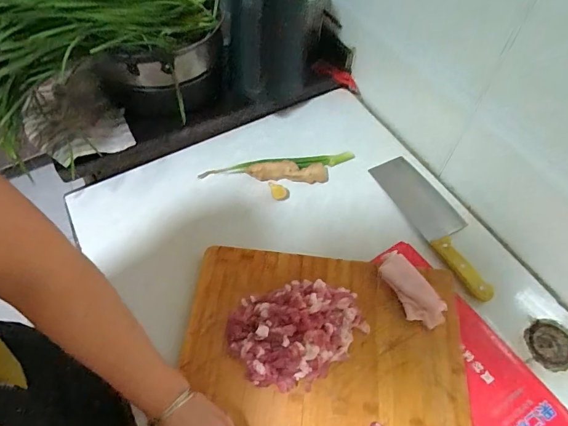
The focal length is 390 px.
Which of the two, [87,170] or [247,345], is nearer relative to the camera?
[247,345]

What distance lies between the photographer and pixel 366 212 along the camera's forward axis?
694 mm

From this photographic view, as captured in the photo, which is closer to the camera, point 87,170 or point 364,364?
point 364,364

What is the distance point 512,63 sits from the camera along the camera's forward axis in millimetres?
595

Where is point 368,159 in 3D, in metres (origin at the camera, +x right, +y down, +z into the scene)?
(0.154, -0.098, 0.727)

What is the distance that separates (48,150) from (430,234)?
649 millimetres

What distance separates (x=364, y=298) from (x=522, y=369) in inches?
9.00

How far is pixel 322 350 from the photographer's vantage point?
0.50 metres

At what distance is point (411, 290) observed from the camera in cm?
55.6

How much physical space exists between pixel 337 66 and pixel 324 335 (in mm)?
547

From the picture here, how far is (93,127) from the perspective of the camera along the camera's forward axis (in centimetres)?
67.4

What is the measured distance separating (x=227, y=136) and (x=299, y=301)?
1.286 feet

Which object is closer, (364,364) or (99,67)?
(364,364)

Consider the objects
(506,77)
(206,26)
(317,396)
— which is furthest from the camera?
(206,26)

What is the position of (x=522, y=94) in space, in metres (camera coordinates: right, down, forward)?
(0.371, -0.184, 0.621)

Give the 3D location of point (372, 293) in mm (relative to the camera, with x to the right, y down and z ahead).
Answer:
(125, 115, 565)

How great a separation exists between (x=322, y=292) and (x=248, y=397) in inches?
6.40

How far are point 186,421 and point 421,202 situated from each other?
0.49 meters

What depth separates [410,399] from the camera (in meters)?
0.50

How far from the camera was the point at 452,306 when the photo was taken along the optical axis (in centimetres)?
54.1

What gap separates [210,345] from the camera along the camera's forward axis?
534 mm

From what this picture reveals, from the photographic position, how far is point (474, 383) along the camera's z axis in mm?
525

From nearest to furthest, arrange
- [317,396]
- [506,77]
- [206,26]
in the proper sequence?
[317,396], [506,77], [206,26]
